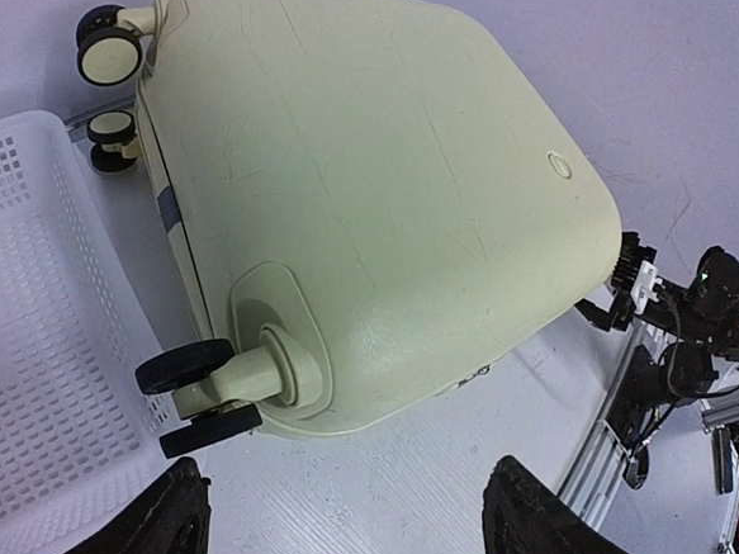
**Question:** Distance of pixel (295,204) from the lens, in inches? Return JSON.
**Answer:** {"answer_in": 8.6}

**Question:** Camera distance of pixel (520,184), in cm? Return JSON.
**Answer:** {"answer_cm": 29.7}

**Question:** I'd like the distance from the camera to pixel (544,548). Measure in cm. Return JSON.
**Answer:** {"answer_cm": 6.7}

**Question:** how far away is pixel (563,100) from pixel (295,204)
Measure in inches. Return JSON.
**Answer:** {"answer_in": 24.4}

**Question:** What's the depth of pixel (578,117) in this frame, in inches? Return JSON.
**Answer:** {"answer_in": 25.2}

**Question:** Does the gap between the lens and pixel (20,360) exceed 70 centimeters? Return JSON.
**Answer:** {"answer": false}

